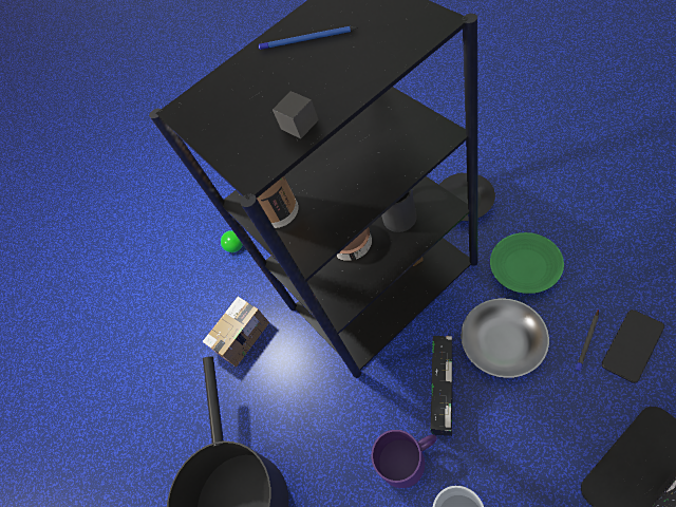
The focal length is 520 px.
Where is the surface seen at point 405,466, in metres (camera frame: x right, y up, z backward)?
(0.128, -0.407, -0.997)

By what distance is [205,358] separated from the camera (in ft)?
3.454

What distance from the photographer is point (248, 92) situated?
0.684m

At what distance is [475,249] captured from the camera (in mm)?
1124

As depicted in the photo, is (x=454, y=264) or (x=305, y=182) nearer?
(x=305, y=182)

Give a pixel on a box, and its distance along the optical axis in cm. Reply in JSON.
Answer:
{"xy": [442, 386], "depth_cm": 101.4}

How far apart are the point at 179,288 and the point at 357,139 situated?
69.4 cm

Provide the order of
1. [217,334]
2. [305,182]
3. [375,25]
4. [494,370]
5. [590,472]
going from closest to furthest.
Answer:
1. [375,25]
2. [305,182]
3. [590,472]
4. [494,370]
5. [217,334]

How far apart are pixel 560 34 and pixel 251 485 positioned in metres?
1.427

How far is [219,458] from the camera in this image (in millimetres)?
1057

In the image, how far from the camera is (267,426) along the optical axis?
1102 millimetres

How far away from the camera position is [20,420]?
124.6cm

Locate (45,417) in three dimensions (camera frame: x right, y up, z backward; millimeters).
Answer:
(-692, -389, -1234)

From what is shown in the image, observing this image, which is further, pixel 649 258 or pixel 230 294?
pixel 230 294

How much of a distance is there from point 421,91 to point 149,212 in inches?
33.76

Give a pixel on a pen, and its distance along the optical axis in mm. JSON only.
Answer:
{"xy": [587, 341], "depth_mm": 1032}

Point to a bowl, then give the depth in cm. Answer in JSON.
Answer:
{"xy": [505, 338], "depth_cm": 107.8}

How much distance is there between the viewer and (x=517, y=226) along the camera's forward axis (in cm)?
120.8

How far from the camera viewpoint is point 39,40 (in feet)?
7.016

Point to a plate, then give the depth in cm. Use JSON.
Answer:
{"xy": [526, 262], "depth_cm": 115.3}

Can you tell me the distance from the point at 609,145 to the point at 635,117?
4.21 inches
